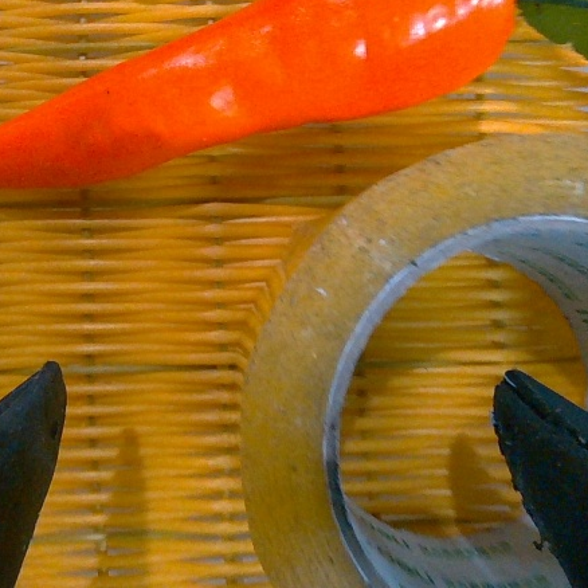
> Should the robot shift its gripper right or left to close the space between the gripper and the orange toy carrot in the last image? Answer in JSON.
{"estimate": "right"}
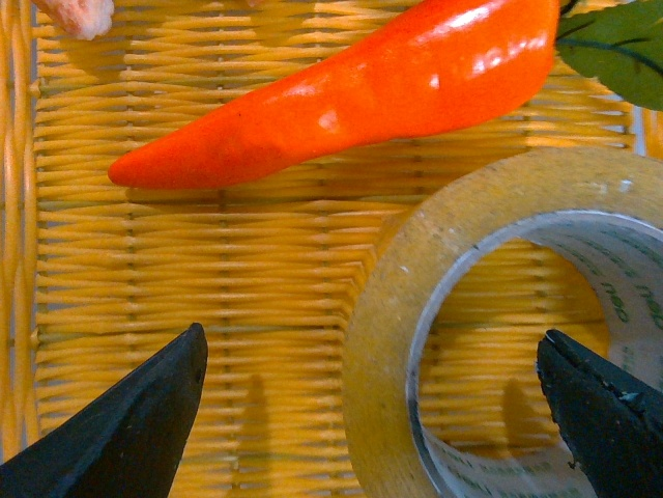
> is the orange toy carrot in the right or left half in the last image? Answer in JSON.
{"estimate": "right"}
